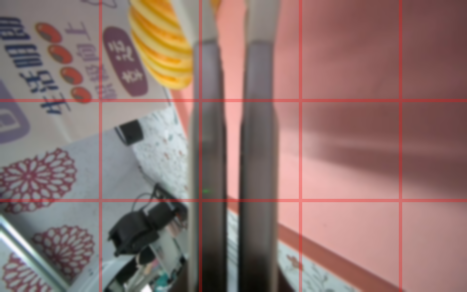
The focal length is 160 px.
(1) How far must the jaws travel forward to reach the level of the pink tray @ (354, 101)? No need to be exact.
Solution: 2 centimeters
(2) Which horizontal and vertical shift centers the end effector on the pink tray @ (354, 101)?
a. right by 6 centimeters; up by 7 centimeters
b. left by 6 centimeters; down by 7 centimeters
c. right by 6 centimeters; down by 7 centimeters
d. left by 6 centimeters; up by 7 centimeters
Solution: a. right by 6 centimeters; up by 7 centimeters
